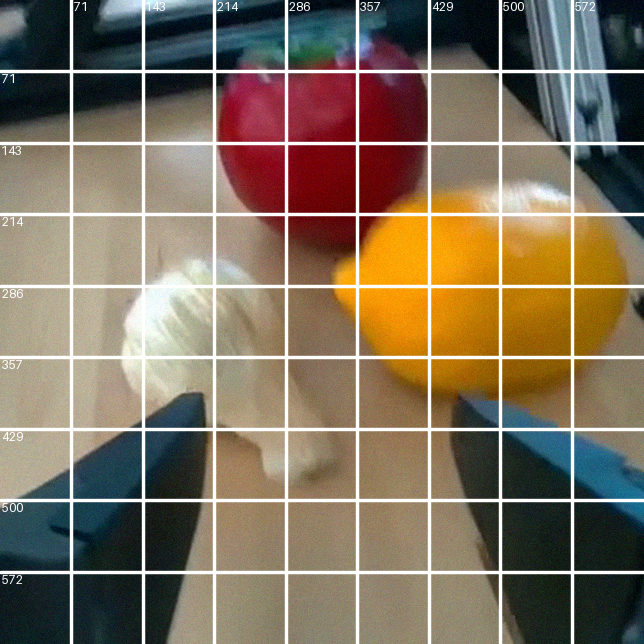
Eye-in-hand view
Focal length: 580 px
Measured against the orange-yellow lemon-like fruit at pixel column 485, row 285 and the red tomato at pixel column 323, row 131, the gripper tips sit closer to the orange-yellow lemon-like fruit.
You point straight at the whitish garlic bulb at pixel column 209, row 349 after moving 26 millimeters to the left and 3 millimeters up.
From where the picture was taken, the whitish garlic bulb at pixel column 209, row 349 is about 140 millimeters away.
